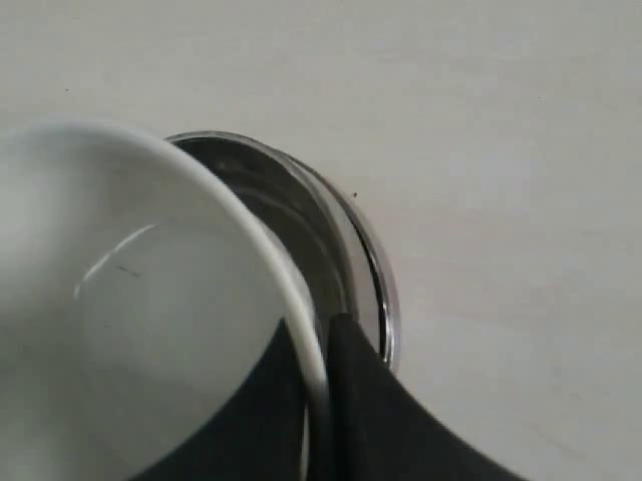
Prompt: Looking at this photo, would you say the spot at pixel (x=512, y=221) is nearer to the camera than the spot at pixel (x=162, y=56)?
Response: Yes

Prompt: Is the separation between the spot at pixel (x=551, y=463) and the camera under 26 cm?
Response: Yes

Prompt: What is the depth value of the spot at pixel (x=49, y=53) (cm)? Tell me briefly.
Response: I'd estimate 32.3 cm.

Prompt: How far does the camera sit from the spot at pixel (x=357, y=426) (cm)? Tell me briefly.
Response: Roughly 7.2 cm from the viewpoint.

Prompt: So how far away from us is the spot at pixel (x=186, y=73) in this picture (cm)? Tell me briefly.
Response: Somewhere near 28.3 cm.

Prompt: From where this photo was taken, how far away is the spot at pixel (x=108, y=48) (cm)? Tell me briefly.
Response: About 30.6 cm from the camera.

